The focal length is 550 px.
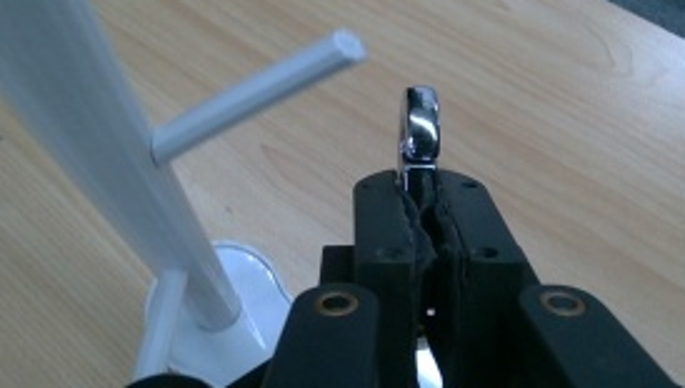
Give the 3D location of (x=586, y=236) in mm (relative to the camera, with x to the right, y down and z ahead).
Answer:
(120, 21, 262)

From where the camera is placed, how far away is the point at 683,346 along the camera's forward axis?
0.238 meters

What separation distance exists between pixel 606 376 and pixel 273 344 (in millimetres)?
184

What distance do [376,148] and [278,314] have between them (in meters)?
0.101

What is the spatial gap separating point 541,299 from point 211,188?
8.68 inches

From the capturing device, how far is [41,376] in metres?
0.232

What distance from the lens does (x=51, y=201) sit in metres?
0.268

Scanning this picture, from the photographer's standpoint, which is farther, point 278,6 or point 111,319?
point 278,6

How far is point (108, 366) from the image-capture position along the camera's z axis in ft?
0.765

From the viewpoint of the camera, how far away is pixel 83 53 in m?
0.089

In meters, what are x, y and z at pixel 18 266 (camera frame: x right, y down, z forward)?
(-0.146, 0.033, 0.253)

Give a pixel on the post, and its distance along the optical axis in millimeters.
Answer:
(53, 73), 88 millimeters

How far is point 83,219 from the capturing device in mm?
263

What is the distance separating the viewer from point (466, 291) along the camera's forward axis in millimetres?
77

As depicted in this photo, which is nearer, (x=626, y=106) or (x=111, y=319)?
(x=111, y=319)

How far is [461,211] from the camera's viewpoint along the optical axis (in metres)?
0.090

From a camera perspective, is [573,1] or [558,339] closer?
[558,339]

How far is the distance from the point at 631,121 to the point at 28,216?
31.5 centimetres
